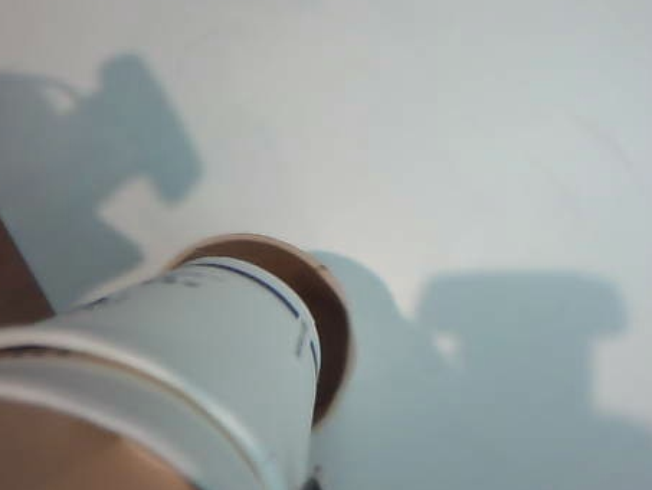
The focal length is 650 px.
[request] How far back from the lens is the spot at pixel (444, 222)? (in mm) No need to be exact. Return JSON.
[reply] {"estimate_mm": 310}
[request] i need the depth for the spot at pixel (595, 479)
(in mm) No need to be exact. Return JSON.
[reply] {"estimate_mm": 278}
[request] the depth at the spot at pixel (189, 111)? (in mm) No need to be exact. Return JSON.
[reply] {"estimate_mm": 345}
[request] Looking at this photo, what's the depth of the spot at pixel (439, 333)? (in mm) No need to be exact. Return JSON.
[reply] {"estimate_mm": 301}
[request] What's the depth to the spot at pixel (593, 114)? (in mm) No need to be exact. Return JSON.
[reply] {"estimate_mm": 305}
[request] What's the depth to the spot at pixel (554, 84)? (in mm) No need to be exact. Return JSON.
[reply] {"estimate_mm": 311}
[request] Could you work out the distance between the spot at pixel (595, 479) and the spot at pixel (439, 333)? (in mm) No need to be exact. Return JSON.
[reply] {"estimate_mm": 89}
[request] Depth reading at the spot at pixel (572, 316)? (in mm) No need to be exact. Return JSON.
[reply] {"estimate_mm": 291}
